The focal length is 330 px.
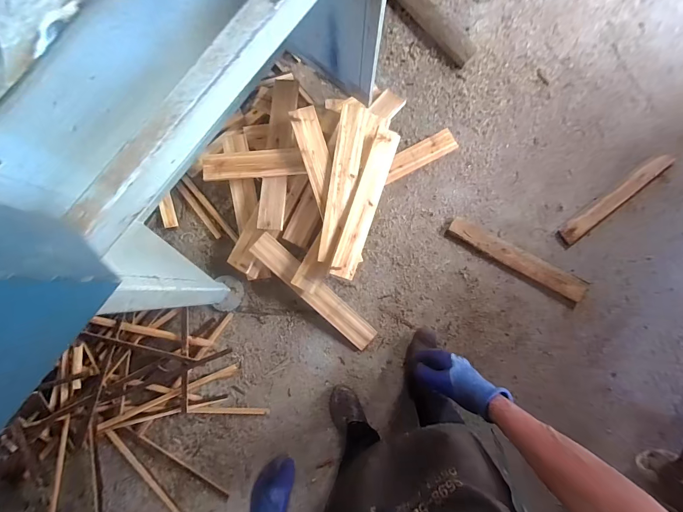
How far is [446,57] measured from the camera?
1.241 metres

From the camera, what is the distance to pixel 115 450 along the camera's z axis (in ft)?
3.431

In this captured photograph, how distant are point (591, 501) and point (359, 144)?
93.2cm

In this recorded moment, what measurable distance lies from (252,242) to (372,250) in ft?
1.344

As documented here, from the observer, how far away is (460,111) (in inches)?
48.16

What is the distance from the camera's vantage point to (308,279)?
1041 mm

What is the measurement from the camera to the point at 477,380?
19.79 inches

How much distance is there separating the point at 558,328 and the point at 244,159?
3.940 ft

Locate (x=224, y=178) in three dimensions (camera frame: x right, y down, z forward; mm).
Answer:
(-377, -251, 1065)

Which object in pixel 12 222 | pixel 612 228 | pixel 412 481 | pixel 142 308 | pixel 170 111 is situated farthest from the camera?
pixel 612 228

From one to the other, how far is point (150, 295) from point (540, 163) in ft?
4.268

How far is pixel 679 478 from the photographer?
901mm

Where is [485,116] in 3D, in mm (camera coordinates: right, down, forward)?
(532, -516, 1220)

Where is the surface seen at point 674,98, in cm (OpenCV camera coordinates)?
(123.0, -58.2, 121.8)

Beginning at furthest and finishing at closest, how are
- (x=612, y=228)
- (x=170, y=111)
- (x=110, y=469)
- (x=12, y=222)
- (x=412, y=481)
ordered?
(x=612, y=228) → (x=110, y=469) → (x=412, y=481) → (x=170, y=111) → (x=12, y=222)

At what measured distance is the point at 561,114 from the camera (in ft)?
3.981

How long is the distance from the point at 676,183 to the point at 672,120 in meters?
0.232

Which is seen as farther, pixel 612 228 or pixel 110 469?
pixel 612 228

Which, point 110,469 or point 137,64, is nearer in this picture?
point 137,64

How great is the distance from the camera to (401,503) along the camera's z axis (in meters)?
0.559

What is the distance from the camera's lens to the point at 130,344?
1048 millimetres

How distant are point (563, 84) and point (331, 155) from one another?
93.6 centimetres
